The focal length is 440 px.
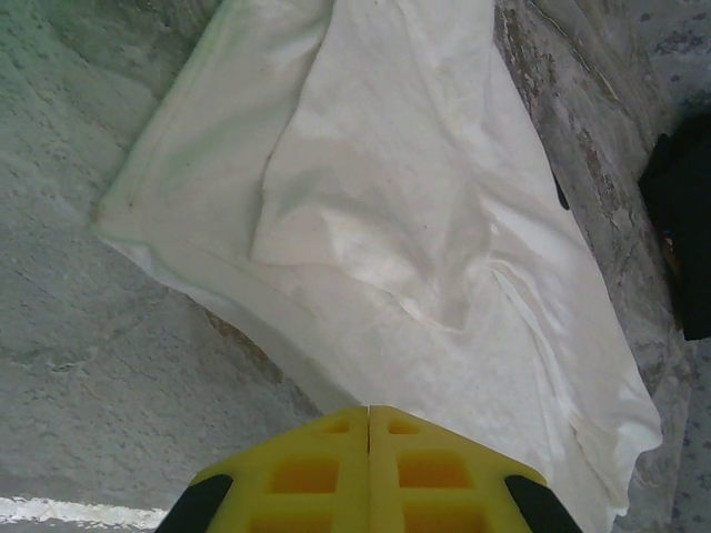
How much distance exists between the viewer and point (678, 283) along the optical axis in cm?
61.6

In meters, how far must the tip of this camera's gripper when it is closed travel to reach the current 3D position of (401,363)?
0.219

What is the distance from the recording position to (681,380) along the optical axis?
662mm

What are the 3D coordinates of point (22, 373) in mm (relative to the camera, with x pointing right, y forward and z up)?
(-141, 180, -44)

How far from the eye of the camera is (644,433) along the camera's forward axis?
555mm

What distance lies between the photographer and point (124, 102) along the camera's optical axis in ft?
0.657

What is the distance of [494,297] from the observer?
37.0 centimetres

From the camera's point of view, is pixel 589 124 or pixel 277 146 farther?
pixel 589 124

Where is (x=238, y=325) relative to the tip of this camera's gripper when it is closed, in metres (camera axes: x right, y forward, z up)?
(-0.068, 0.143, 0.003)

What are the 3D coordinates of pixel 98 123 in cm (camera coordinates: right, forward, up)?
(-11.8, 19.4, 6.5)

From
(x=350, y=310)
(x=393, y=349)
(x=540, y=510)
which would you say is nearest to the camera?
(x=540, y=510)

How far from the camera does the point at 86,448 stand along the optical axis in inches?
7.64

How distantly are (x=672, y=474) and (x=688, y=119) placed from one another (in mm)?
529

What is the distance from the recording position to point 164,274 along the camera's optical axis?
21.2 cm

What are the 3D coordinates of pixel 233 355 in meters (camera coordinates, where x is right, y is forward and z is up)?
(-0.069, 0.235, -0.048)

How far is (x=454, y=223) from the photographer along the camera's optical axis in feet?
1.112

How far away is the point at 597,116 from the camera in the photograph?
1.571 ft

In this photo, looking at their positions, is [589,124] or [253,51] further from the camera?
[589,124]

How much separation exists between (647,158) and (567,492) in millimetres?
427

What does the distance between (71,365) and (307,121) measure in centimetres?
17.5

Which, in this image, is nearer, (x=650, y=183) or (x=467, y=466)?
(x=467, y=466)

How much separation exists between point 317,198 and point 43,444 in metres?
0.179

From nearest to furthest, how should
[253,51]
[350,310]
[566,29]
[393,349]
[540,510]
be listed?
[540,510] < [253,51] < [350,310] < [393,349] < [566,29]

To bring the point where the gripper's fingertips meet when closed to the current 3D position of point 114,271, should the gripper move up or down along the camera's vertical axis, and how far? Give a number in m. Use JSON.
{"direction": "up", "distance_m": 0.033}

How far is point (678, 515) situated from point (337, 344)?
742 millimetres

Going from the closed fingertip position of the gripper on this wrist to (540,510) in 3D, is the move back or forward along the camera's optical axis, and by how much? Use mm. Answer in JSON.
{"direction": "back", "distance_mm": 37}

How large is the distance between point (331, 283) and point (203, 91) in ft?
0.420
